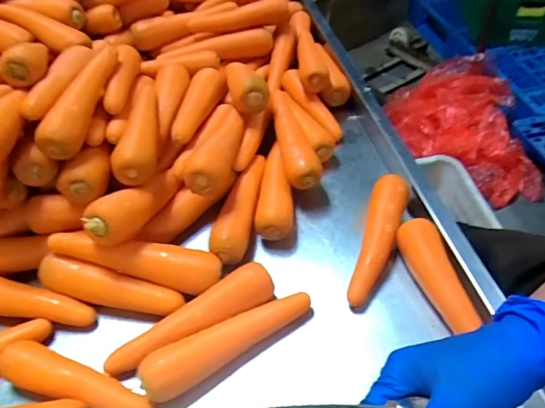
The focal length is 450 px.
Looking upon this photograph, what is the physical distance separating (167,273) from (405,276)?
0.898 feet

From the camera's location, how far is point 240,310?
47.6 cm

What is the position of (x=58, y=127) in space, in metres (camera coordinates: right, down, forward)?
(-0.237, -0.084, 0.508)

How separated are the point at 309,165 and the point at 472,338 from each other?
339 mm

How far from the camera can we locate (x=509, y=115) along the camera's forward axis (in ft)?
5.507

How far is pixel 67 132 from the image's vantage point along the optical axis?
516 millimetres

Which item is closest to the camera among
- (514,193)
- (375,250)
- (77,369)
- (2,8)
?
(77,369)

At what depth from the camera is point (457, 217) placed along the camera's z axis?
4.210 feet

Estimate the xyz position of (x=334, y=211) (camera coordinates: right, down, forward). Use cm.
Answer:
(8.3, 0.9, 60.5)

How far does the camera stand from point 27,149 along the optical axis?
1.733ft

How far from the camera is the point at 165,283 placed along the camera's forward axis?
506 mm

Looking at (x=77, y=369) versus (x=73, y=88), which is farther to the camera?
(x=73, y=88)

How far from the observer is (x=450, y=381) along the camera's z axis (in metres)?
0.253

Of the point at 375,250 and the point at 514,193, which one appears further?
the point at 514,193

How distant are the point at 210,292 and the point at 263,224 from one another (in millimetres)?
106

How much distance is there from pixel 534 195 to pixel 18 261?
1593 mm

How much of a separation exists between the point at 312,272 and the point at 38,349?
0.305m

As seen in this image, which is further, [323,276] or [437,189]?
[437,189]

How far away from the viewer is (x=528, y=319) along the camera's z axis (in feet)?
0.895

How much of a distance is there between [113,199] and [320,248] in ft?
0.823

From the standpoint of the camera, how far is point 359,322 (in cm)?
49.7

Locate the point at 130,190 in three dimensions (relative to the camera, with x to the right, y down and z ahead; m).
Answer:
(-0.157, -0.015, 0.506)

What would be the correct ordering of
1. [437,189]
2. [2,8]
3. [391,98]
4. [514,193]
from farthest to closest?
[391,98] → [514,193] → [437,189] → [2,8]
